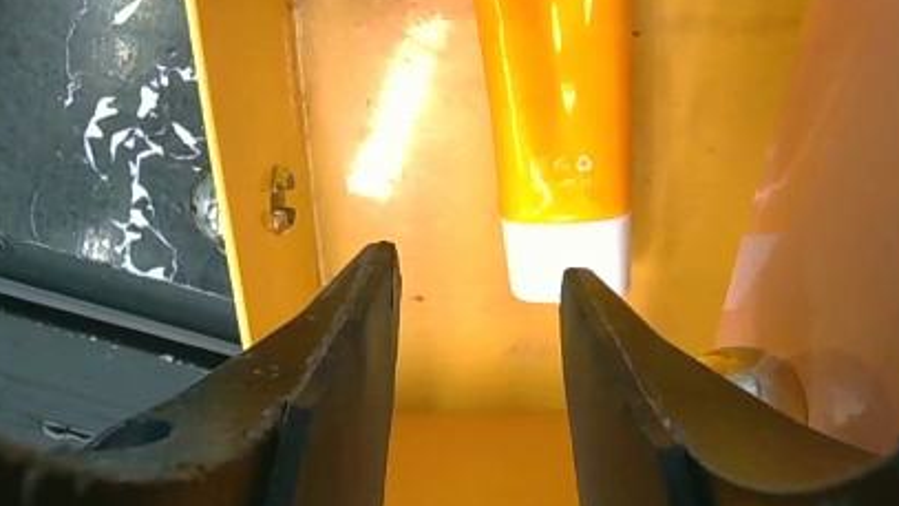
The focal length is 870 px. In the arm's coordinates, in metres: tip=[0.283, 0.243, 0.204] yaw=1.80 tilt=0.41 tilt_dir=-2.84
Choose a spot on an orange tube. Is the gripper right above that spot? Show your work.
Orange tube: at (557, 29)
Spot straight below the gripper: (484, 104)
Gap right in the picture ~ 0.018 m
Gap up in the picture ~ 0.020 m
Picture right, in the arm's axes = (cos(yaw), sin(yaw)) = (cos(1.80), sin(1.80)) = (-0.227, 0.974)
Picture up, in the arm's axes = (-sin(yaw), cos(yaw)) = (-0.974, -0.227)
Move = gap right * picture right + gap up * picture up = 0.018 * (-0.227, 0.974) + 0.020 * (-0.974, -0.227) = (-0.024, 0.013) m
Target = tip + move = (0.283, 0.243) + (-0.024, 0.013) = (0.259, 0.256) m
Length of the move = sqrt((-0.024)**2 + 0.013**2) = 0.027 m
Lined up (within 0.02 m)? 0.027 >= 0.02, so no
